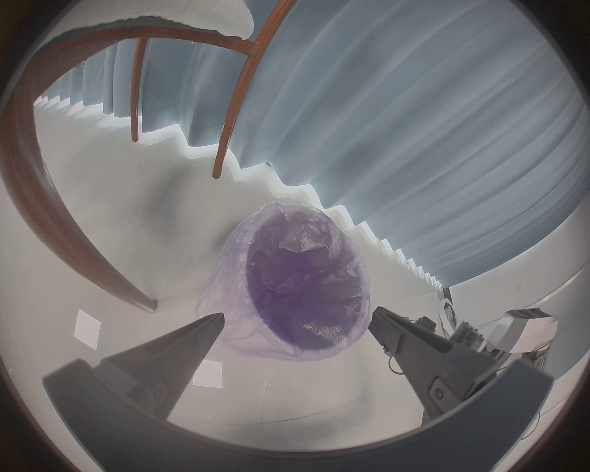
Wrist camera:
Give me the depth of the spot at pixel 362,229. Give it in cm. Looks like 89.9 centimeters.
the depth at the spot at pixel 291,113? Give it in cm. I'd estimate 42.4 centimeters.
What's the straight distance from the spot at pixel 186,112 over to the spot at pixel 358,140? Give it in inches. They're about 24.2 inches apart.
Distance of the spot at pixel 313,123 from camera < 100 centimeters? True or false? true
